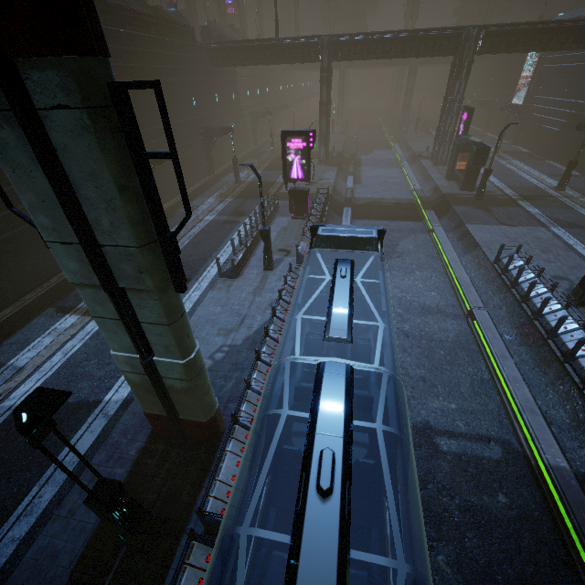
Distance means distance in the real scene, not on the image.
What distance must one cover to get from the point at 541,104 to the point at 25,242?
54.8 m

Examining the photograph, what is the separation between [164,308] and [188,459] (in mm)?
5263

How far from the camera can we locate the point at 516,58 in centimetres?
4394

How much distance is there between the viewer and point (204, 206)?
25.8m

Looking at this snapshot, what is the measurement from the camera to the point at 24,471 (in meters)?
8.38

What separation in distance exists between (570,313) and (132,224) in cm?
1717

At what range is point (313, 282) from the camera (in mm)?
10656

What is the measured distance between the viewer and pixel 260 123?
51.1 metres

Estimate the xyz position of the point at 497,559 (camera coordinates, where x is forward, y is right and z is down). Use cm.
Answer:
(735, 515, 672)

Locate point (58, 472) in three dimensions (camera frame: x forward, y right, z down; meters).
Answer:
(8.33, -6.68, 5.11)

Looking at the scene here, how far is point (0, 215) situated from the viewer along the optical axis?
46.0 feet

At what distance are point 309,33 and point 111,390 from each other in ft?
316

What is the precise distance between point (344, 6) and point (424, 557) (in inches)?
3878

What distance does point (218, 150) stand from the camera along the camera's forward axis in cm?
3628

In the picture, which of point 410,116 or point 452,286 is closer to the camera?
point 452,286

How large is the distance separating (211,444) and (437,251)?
59.5ft

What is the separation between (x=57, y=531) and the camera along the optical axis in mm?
7215

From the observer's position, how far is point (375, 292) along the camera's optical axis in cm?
1001

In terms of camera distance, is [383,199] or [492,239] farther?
[383,199]

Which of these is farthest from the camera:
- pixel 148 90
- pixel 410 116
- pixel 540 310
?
pixel 410 116

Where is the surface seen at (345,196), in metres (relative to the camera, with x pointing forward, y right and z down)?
(27.56, 5.04, -9.00)

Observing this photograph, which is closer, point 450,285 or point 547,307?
point 547,307

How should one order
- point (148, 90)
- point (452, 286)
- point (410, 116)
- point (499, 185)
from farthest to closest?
point (410, 116) > point (499, 185) > point (148, 90) > point (452, 286)
